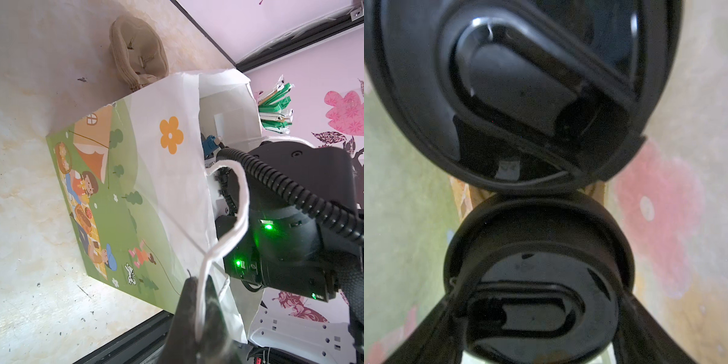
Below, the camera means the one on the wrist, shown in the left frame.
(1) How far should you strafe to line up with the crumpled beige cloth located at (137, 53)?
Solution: 0.109m left.
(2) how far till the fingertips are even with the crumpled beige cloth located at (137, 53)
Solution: 0.397m.
